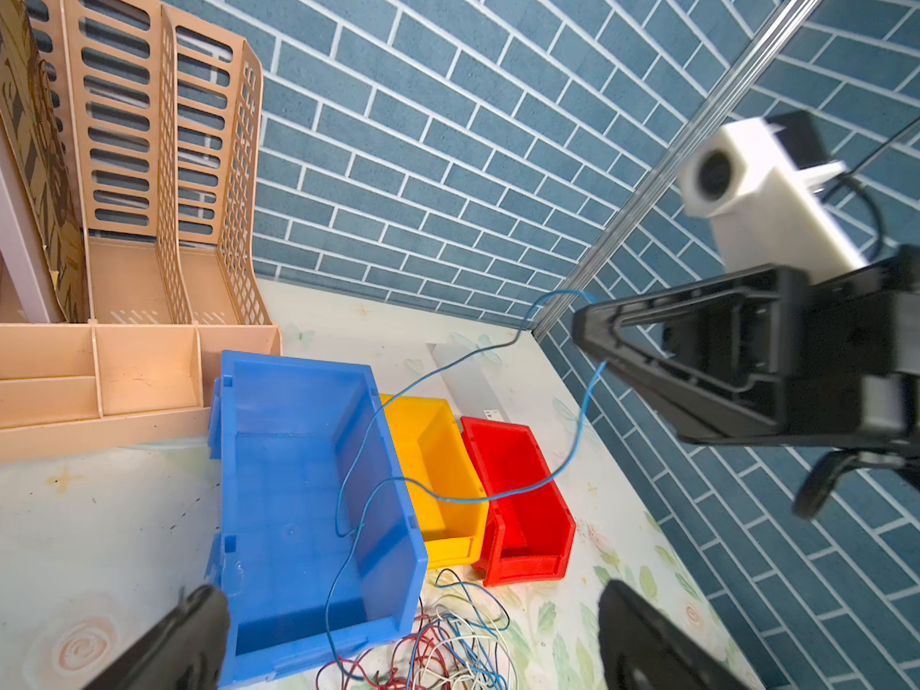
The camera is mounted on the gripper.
Q: Is the yellow plastic bin @ [428, 441] offset to the left relative to the end effector?
[1] No [2] Yes
A: 1
Q: For the gripper to distance itself from the blue plastic bin @ [294, 410], does it need to move left or right?
[1] right [2] left
A: 1
Q: Does forward motion of 580 mm put the gripper's fingertips on the far side of the point level with the blue plastic bin @ [294, 410]?
[1] No [2] Yes
A: 2
